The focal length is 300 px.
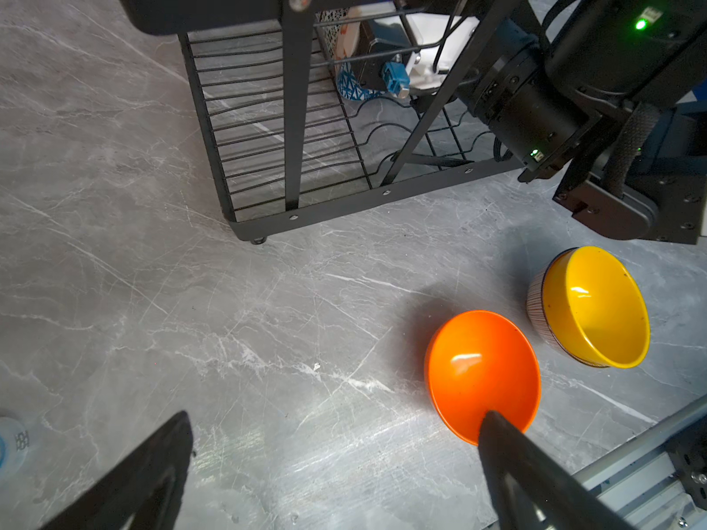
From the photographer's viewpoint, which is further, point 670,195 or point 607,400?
point 607,400

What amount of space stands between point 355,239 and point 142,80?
0.975 feet

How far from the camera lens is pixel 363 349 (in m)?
0.317

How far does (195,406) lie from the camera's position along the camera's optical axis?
274 millimetres

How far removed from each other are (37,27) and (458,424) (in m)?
0.597

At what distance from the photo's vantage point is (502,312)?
361 mm

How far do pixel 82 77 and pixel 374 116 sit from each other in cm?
33.3

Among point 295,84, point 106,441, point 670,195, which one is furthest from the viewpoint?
point 106,441

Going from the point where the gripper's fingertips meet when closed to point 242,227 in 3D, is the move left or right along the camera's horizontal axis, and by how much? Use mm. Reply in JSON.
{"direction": "left", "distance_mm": 95}

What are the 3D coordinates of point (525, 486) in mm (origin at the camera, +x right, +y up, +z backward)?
(45, -54, -81)

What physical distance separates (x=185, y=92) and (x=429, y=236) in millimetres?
325

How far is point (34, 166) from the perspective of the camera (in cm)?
28.4

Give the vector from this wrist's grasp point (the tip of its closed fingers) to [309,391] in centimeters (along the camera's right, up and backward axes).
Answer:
(-4.0, -7.0, -20.2)

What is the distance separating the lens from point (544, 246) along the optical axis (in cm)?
39.1

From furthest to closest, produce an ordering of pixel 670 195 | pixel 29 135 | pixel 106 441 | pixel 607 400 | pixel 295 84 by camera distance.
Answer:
pixel 607 400
pixel 29 135
pixel 106 441
pixel 670 195
pixel 295 84

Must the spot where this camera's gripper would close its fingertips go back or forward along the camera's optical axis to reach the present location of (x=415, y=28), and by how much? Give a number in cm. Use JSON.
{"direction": "forward", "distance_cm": 9.6}

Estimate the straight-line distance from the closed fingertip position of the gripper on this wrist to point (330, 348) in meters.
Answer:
0.218

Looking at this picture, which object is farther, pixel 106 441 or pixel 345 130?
pixel 345 130

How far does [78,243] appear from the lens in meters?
0.280

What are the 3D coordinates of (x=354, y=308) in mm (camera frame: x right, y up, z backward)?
(0, -44, -324)

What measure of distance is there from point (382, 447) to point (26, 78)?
524 millimetres

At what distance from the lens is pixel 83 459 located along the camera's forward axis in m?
0.249

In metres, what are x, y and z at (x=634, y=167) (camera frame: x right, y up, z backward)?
(0.184, 0.060, -0.203)

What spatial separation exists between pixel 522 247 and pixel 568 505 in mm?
364

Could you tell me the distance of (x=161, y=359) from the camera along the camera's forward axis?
276mm

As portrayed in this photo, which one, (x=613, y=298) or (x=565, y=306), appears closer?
(x=565, y=306)

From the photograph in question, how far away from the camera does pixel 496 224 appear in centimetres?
38.4
